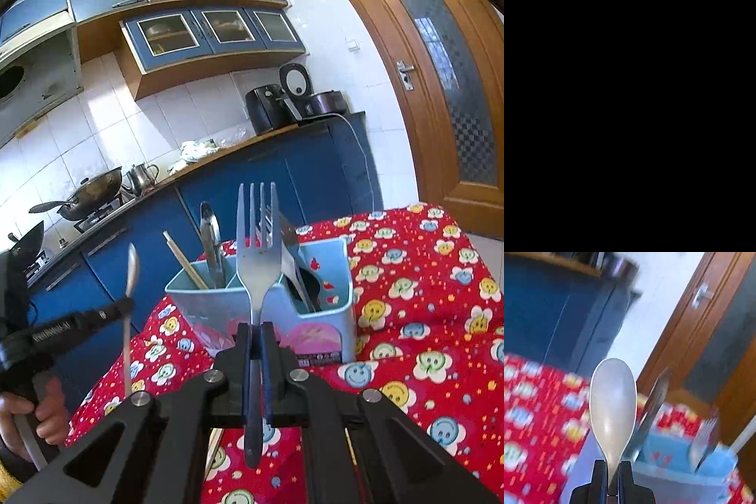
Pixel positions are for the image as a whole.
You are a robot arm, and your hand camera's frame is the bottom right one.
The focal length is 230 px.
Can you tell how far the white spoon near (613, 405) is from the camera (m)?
0.13
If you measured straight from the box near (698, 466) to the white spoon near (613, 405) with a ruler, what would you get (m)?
0.19
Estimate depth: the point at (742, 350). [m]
1.43
